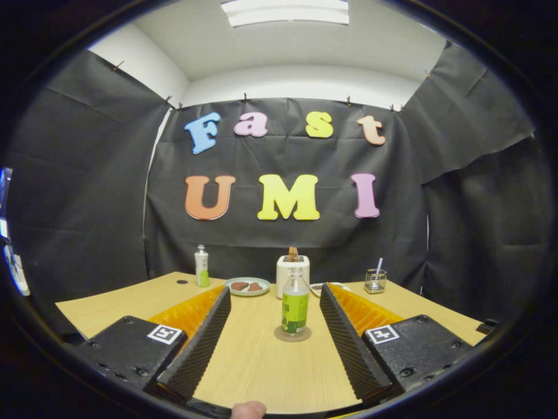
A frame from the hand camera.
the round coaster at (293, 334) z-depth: 35.5cm.
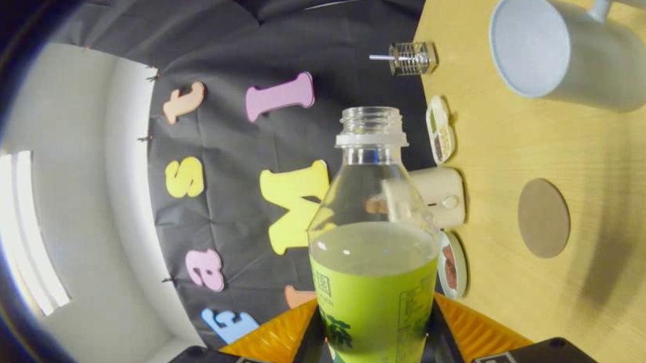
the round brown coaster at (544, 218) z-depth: 22.4cm.
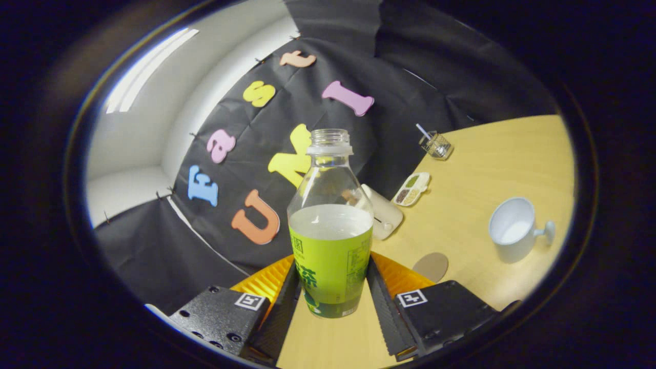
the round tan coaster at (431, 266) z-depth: 27.0cm.
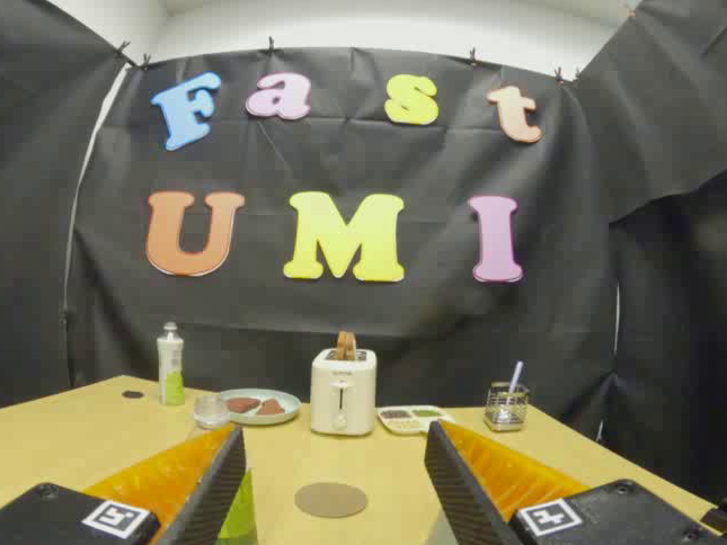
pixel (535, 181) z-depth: 104.5cm.
